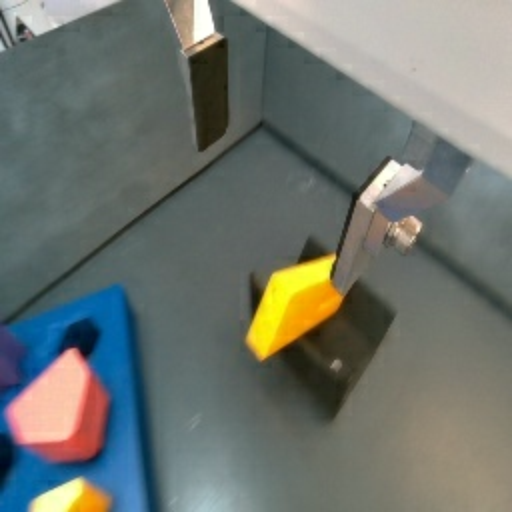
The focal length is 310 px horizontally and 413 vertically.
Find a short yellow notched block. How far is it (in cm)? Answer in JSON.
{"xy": [77, 495], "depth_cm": 20.5}
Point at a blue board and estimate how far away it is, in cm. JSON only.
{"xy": [119, 471], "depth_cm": 25.6}
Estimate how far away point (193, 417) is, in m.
0.325
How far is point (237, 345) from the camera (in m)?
0.362
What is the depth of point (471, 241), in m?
0.388
